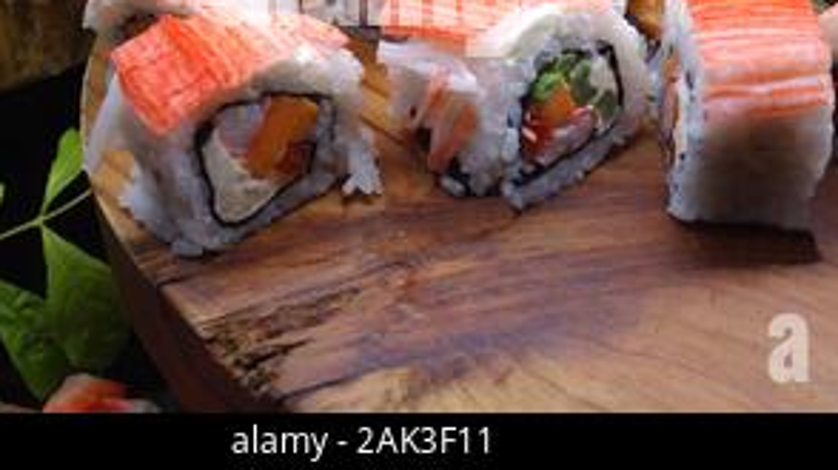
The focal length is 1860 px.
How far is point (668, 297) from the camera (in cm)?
33.4
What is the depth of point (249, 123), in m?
0.351
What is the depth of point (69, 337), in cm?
42.2
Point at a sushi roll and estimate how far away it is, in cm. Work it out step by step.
Position in the image: (232, 123)
Edges: (86, 149), (357, 103)
Apparent size = sqrt((357 - 86)^2 + (149 - 103)^2) = 275 px
True size ≈ 5.1 cm
Distance from the camera = focal length * true size / apparent size = 1860 * 5.1 / 275 = 34.5 cm
